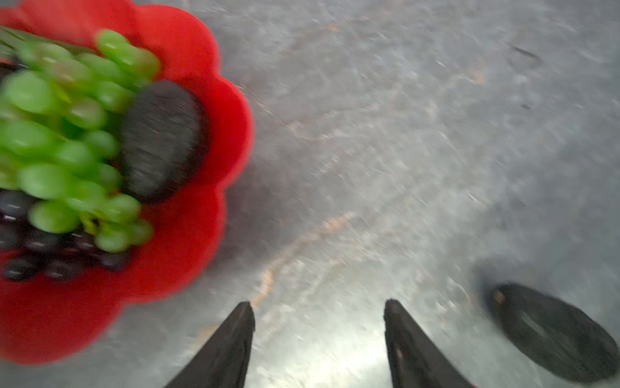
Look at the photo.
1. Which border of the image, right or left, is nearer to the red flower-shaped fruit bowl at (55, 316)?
left
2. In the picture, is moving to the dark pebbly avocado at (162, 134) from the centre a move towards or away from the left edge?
towards
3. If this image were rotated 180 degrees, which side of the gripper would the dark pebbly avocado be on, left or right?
right
